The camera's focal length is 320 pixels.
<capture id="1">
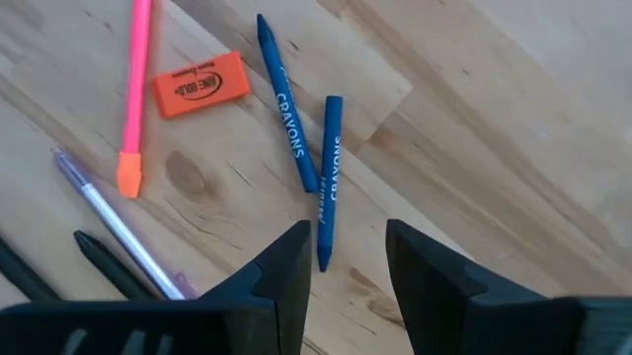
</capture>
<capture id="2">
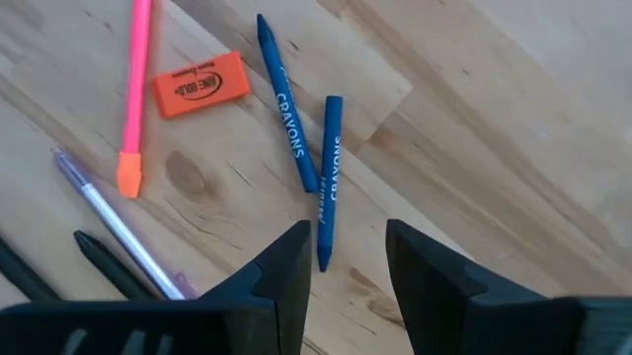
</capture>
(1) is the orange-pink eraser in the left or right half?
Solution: left
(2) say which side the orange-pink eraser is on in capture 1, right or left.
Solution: left
